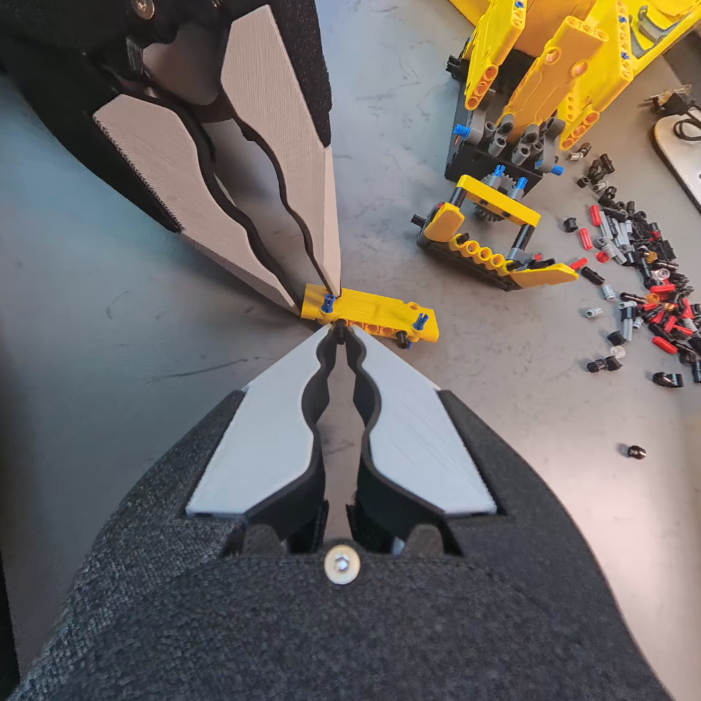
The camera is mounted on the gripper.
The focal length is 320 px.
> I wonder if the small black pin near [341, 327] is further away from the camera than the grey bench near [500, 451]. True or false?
True.
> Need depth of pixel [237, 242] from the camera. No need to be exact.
Seen from the camera, pixel [237, 242] lies at a depth of 0.13 metres.
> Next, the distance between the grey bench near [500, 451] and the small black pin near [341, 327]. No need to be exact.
distance from the grey bench near [500, 451] to the small black pin near [341, 327] is roughly 0.08 metres
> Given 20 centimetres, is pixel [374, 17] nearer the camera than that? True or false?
False.
